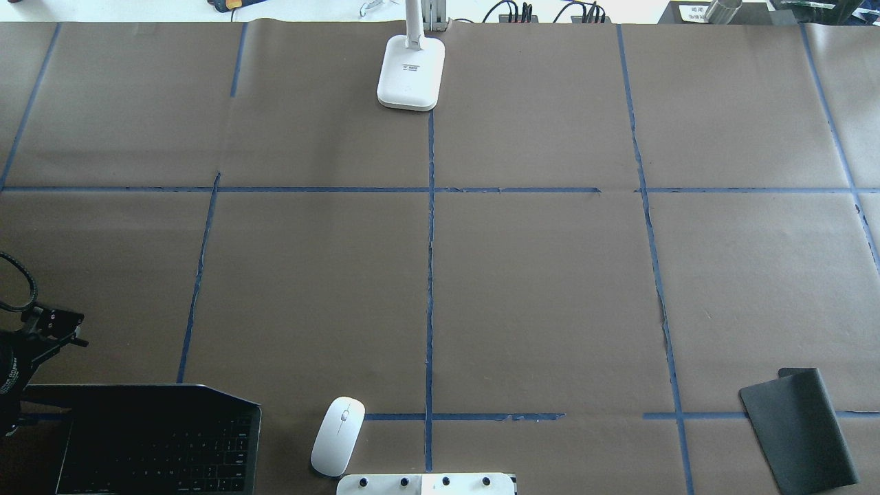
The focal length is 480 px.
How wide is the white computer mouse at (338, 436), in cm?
5.8
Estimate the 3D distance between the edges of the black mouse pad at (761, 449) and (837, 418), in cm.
12.7
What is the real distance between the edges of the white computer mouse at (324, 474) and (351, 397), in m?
0.12
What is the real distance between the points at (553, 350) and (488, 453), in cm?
19.2
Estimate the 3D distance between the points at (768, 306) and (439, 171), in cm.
62.0
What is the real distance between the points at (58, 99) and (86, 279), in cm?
40.1
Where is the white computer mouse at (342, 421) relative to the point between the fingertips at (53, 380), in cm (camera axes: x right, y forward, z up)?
28.7, 18.8, -11.5
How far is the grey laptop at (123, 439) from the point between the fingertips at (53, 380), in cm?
24.2
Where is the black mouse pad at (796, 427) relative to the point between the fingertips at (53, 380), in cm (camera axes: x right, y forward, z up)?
99.5, 21.4, -13.3
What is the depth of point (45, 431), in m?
0.74
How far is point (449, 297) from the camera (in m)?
0.82
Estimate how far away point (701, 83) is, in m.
0.98
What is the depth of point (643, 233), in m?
0.86
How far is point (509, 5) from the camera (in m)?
1.16
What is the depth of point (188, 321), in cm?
80.2
